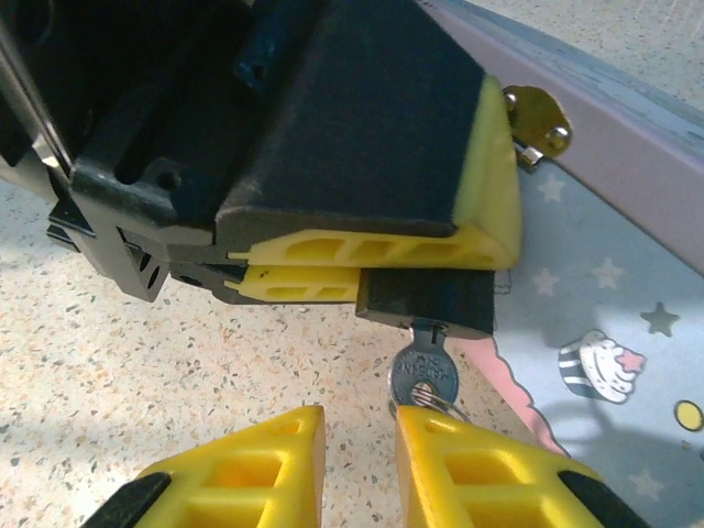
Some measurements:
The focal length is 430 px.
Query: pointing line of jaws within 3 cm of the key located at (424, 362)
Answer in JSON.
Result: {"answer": true}
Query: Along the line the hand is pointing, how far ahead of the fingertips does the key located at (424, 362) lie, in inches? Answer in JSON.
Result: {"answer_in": 0.3}
